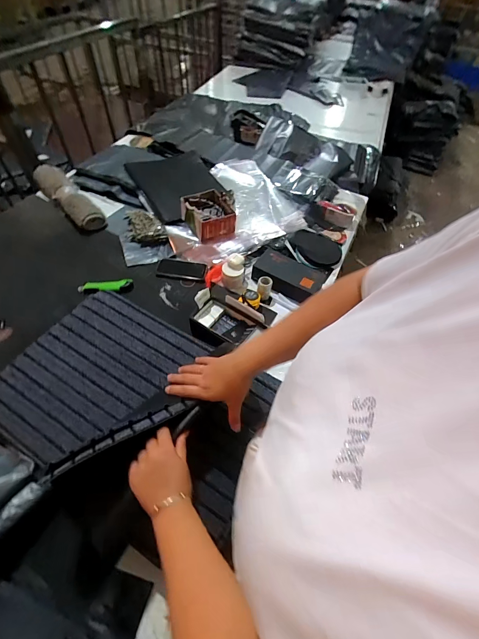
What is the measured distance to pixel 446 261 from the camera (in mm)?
257

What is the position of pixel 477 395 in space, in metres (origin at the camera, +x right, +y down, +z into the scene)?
(0.138, 0.044, 0.177)

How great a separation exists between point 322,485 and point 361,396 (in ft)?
0.241

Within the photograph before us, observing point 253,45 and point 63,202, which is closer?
point 63,202

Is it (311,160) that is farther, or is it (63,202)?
(311,160)

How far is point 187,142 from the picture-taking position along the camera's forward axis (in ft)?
4.382

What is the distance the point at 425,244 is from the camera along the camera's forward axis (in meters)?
0.387

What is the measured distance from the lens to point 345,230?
3.836 ft

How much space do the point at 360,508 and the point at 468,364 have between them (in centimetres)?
11.2

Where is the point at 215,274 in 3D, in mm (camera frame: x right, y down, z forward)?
(-77, -142, 972)

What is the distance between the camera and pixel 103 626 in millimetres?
509

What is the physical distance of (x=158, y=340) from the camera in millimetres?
753

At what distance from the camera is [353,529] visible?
173mm

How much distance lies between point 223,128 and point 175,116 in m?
0.239

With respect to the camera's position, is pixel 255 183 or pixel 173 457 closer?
pixel 173 457

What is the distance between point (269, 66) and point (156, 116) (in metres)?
1.092

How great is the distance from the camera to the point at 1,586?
0.522m

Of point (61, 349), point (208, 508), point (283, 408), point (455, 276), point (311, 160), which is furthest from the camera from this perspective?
point (311, 160)

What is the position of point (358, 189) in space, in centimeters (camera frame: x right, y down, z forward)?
(52.2, -57.3, 136.6)

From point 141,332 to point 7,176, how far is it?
1657mm

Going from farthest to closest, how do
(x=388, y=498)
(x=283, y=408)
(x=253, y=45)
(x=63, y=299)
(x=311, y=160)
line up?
1. (x=253, y=45)
2. (x=311, y=160)
3. (x=63, y=299)
4. (x=283, y=408)
5. (x=388, y=498)

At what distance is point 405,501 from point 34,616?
26.80 inches

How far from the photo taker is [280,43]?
2046mm
